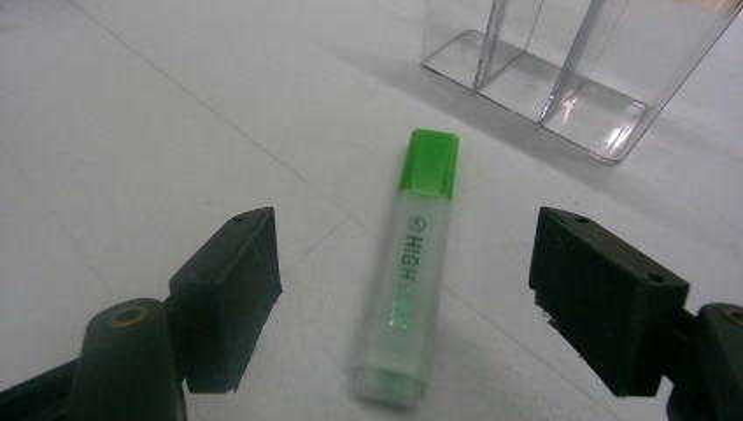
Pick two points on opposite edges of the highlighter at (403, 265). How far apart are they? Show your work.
True size ≈ 2.3 cm
Endpoints: (381, 260), (440, 275)
Size in the image = √((440 − 381)² + (275 − 260)²) = 61 px
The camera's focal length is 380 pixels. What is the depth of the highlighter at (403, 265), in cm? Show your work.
Distance = focal length × true size / size in the image = 380 × 2.3 / 61 = 14.3 cm
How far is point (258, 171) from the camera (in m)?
0.193
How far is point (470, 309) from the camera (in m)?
0.148
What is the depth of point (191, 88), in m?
0.233
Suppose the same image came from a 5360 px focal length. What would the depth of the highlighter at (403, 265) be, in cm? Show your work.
Distance = focal length × true size / size in the image = 5360 × 2.3 / 61 = 202.1 cm
